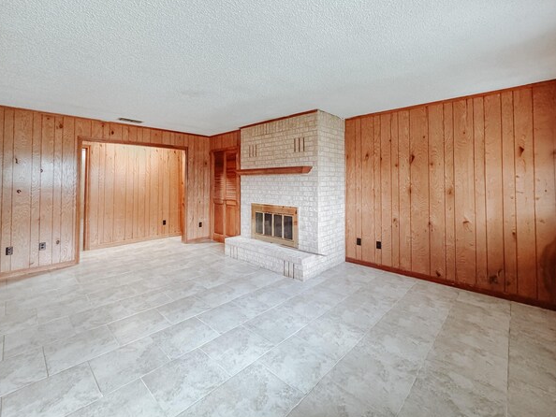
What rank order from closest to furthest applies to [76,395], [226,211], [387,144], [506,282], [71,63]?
[76,395] → [71,63] → [506,282] → [387,144] → [226,211]

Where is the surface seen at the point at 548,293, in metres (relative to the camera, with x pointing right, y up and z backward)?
(2.86, -0.90, -2.89)

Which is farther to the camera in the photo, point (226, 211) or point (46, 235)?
point (226, 211)

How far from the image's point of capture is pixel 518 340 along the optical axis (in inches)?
89.8

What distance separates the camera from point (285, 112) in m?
3.94

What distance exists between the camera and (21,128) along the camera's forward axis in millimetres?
3584

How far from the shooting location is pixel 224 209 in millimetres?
5811

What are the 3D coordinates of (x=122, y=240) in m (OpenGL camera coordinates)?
(-3.43, -0.70, -5.64)

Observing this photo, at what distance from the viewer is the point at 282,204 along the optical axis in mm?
4316

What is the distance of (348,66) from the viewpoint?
239 centimetres

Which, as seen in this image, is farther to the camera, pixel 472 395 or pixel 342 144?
pixel 342 144

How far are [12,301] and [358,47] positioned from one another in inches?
171

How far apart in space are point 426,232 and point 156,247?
4.94 metres

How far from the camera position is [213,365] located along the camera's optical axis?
189 centimetres

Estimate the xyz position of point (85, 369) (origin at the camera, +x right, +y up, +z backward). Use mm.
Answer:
(-1348, -1128, -1812)

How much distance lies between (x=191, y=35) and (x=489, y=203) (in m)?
3.59

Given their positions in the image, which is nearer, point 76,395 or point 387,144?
point 76,395

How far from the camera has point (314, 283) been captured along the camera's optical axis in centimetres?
346

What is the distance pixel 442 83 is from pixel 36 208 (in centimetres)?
561

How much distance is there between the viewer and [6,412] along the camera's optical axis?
57.2 inches

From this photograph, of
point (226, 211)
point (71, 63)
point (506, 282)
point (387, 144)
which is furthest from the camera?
point (226, 211)

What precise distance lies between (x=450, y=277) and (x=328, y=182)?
2018 mm

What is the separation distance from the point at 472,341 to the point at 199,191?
524 centimetres
